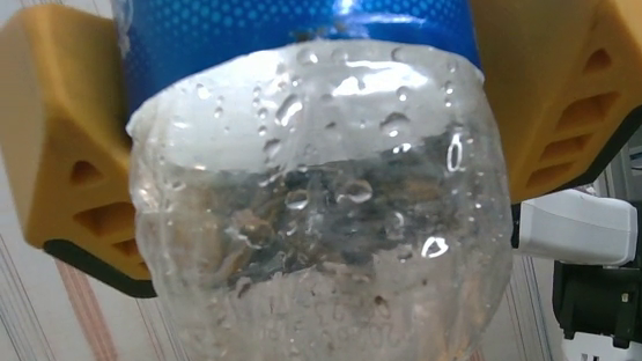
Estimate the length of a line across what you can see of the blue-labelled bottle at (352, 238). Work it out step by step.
Real size ≈ 5.6 cm
Edge pixels: (144, 259), (509, 224)
Apparent size = √((509 - 144)² + (259 - 224)²) = 367 px
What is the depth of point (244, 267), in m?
0.060
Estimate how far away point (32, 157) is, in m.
0.062
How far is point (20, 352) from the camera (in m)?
0.654
